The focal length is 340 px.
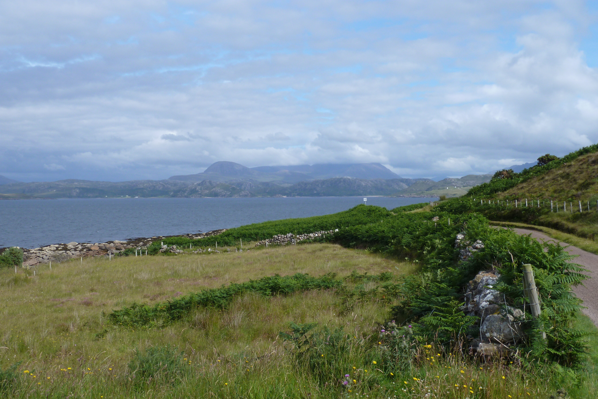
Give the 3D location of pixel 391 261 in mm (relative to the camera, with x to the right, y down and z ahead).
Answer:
(5605, 3761, 20844)

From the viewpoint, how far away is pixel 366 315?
922cm

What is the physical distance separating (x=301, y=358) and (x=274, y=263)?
18360 millimetres

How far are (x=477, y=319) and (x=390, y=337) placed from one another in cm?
172

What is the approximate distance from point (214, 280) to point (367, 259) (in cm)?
967

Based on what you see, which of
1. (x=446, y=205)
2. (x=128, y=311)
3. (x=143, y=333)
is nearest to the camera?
(x=143, y=333)

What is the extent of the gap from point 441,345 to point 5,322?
1345 cm

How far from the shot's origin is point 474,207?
33625 millimetres

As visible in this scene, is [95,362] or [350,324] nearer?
[95,362]

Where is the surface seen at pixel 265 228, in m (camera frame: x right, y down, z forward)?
(-4.46, 3.94, 46.06)

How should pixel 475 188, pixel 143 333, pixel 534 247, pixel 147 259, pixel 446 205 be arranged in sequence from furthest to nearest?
pixel 475 188, pixel 446 205, pixel 147 259, pixel 143 333, pixel 534 247

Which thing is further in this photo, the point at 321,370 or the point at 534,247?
the point at 534,247

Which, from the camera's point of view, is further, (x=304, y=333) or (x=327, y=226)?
(x=327, y=226)

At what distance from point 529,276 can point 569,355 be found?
1.18 meters

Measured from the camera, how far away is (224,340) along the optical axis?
8.66 metres

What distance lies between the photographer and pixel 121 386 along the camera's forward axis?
5137mm

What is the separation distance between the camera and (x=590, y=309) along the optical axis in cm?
804

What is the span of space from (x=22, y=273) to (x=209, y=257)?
1304cm

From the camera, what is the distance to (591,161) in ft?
113

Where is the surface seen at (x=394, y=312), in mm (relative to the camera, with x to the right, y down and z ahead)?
(2538, 3019, 9141)

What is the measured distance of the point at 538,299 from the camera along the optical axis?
551 centimetres

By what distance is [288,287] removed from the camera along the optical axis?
13.3 metres

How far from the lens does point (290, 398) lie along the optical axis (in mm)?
4367
